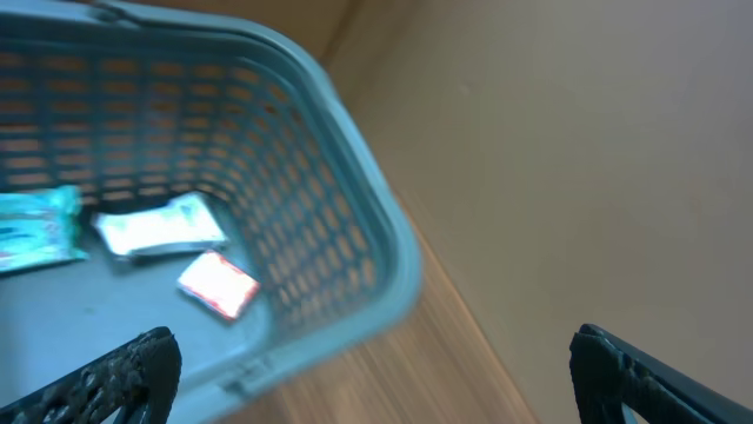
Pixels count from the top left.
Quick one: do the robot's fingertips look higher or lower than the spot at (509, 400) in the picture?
Higher.
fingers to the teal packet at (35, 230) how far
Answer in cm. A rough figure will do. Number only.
43
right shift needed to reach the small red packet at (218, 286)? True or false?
False.
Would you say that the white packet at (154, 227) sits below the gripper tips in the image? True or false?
False.
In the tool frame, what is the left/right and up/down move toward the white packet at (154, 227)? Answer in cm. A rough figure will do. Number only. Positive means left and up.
26, -14
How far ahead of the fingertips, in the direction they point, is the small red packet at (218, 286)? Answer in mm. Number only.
288
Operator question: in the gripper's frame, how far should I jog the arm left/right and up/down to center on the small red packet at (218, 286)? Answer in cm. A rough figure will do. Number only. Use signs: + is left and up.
18, -20
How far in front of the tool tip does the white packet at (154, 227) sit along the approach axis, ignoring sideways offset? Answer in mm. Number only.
312
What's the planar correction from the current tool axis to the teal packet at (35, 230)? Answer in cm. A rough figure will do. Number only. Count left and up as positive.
33, -10
